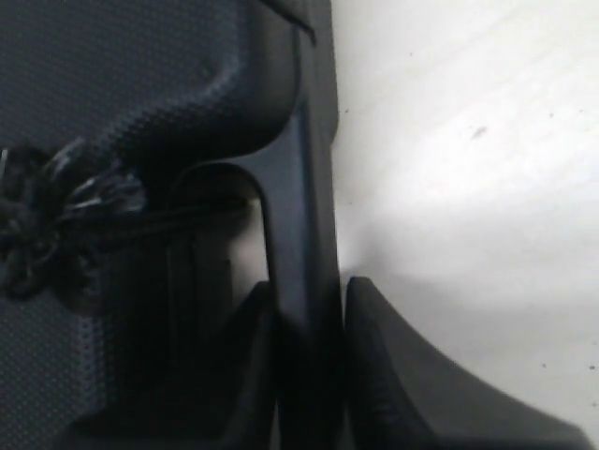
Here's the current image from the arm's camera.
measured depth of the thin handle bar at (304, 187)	104 millimeters
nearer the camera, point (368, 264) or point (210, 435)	point (210, 435)
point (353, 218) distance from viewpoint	140 millimeters
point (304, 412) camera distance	103 millimeters
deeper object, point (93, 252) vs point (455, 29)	point (455, 29)
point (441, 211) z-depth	129 millimeters
